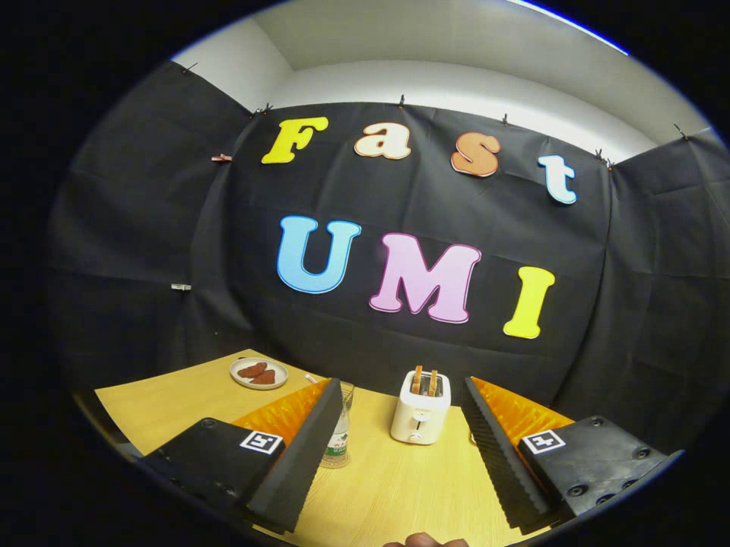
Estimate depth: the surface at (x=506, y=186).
30.0 inches.

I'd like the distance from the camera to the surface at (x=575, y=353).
26.0 inches.

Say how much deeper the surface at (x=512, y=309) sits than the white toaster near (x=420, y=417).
11.4 inches.

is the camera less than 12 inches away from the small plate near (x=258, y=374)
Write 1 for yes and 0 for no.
0

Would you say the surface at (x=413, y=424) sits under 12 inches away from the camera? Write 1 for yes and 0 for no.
0

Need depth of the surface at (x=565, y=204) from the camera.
27.4 inches.

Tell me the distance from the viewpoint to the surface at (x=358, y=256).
35.2 inches.

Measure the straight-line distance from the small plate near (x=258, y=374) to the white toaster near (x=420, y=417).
22.2 inches.

